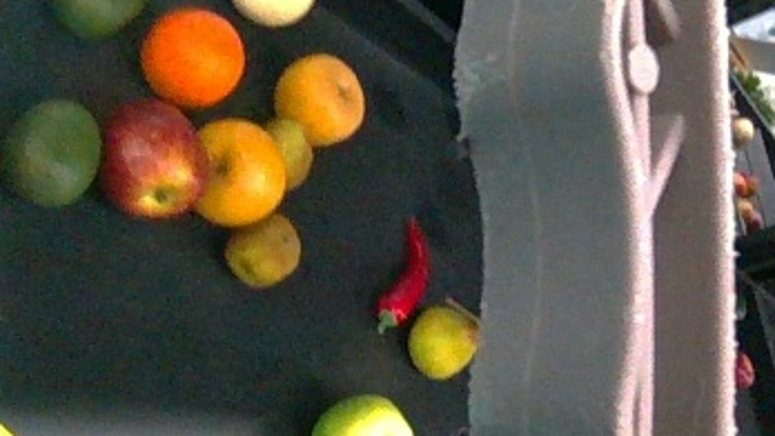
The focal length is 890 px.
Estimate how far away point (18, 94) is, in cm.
58.9
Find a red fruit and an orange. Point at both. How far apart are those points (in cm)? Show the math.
Red fruit: at (154, 159), depth ≈ 59.7 cm
Orange: at (192, 52), depth ≈ 67.2 cm
Offset across the image ≈ 9.1 cm
Depth offset = 67.2 - 59.7 = 7.5 cm
Straight-line distance = √(offset across the image² + depth offset²) = √(9.1² + 7.5²) = 11.8 cm
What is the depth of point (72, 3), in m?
0.62
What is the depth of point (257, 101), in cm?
80.1
